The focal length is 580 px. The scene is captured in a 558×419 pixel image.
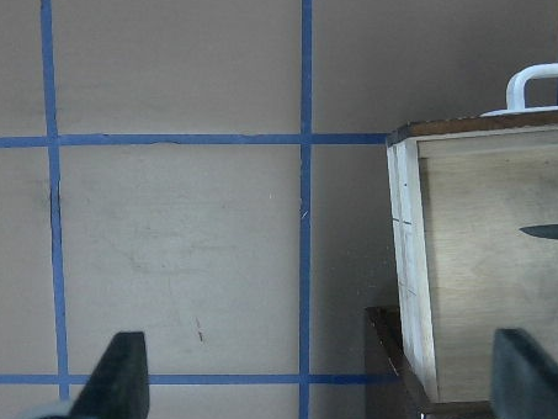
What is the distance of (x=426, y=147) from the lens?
0.421 meters

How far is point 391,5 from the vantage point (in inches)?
20.58

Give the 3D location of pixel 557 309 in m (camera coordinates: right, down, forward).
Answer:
(0.209, 0.075, 0.433)

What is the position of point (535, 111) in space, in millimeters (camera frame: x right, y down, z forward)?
(167, -64, 374)

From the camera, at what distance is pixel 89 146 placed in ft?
1.771

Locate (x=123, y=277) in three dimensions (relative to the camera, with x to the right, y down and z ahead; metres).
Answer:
(-0.150, 0.066, 0.557)

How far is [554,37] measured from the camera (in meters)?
0.527

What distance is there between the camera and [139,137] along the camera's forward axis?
539 millimetres

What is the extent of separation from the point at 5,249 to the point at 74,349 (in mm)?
117

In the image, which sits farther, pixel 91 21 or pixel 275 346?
pixel 275 346

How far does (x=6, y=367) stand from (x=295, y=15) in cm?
44.0

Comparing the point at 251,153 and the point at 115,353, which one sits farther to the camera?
the point at 251,153

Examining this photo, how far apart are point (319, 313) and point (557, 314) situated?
214 mm

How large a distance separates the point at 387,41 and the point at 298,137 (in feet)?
0.393

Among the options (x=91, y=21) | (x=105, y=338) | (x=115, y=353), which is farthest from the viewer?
(x=105, y=338)

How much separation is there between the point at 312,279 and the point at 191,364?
0.145m

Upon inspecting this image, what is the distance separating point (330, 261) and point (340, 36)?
212mm

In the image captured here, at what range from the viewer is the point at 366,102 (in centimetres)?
53.5

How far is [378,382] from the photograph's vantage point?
0.493 meters

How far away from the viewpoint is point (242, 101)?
535mm

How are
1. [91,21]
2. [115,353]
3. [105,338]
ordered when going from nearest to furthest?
[115,353] < [91,21] < [105,338]

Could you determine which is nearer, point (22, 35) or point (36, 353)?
point (22, 35)

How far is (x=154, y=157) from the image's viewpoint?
54.1 cm
